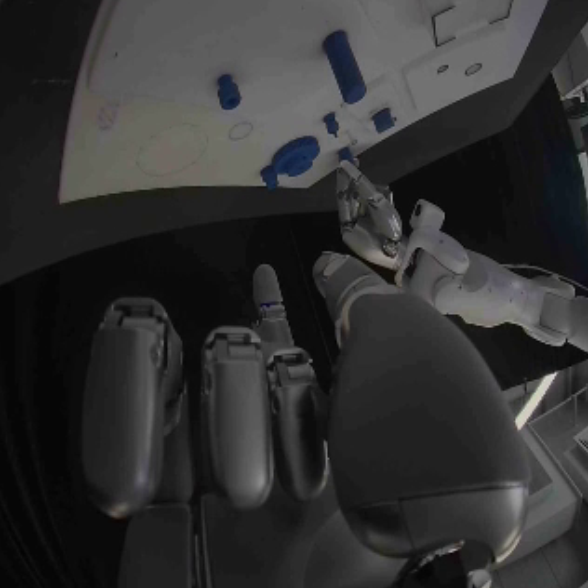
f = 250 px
point-to-point distance the point at column 261, row 205–the point at column 456, row 200 (inches): 36.2
front-most of the point at column 423, row 58, the point at column 142, row 95: point at column 142, row 95
the point at column 261, row 205 depth (inches): 17.9
camera range to the point at column 224, row 172 (inches): 10.7
